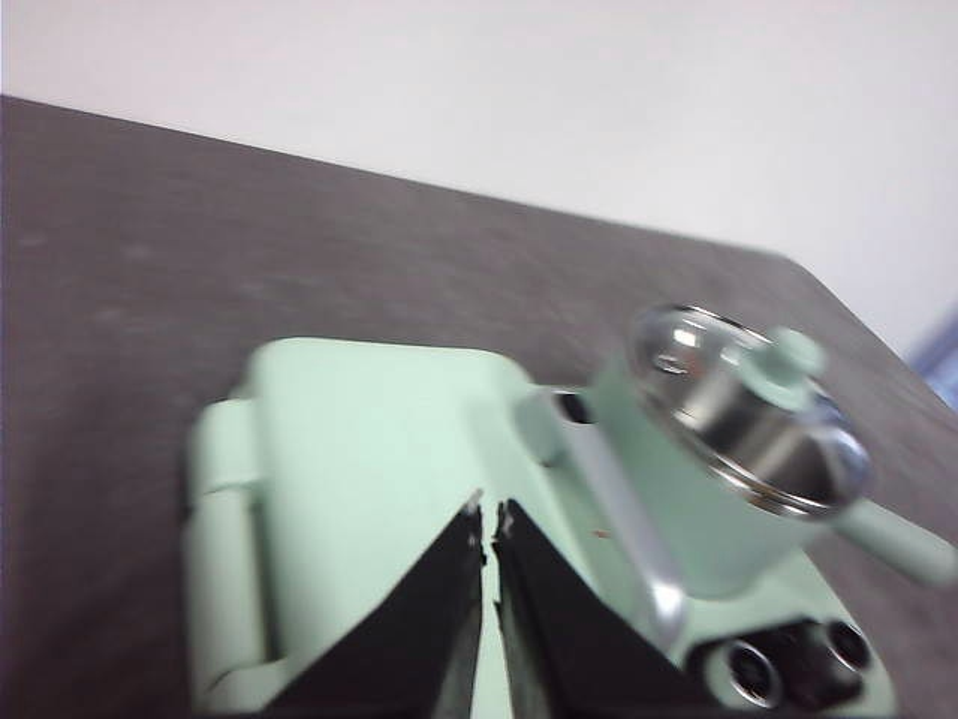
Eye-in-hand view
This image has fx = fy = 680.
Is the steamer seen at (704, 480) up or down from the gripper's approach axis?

down

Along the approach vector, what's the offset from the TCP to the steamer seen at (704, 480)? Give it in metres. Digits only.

0.191

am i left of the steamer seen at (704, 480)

Yes

